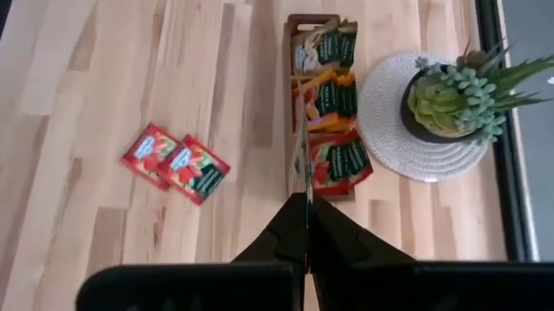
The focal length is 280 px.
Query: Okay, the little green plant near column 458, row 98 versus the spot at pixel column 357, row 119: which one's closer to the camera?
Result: The little green plant near column 458, row 98 is nearer the lens.
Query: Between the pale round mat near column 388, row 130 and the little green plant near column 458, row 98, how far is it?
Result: My estimate is 9.6 centimetres.
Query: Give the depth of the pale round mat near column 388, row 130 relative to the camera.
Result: I'd estimate 39.1 centimetres.
